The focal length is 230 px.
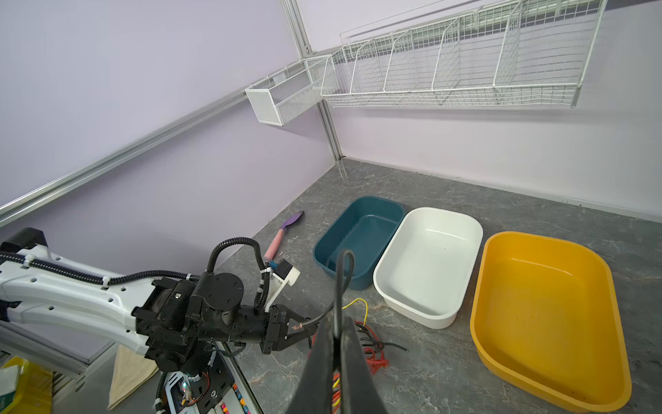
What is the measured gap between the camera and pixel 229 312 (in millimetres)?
346

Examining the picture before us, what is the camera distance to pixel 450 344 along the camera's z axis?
1.326 feet

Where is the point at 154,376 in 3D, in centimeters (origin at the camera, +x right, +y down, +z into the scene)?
(-41.2, 37.9, 52.8)

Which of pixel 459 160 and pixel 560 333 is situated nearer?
pixel 560 333

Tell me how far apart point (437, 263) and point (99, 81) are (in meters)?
0.85

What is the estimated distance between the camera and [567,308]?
0.39 m

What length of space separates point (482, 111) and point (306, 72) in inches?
23.47

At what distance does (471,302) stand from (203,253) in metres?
0.76

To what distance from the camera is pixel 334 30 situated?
0.73 meters

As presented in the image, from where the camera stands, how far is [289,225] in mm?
751

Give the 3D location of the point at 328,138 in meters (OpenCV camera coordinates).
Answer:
(-0.028, -0.251, 1.028)

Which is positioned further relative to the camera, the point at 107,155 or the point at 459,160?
the point at 459,160

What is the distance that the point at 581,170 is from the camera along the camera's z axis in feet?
1.69

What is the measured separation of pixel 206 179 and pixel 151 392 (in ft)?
1.64

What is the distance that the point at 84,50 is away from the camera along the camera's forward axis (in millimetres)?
498

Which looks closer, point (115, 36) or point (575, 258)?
point (575, 258)

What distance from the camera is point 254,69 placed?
74.9cm
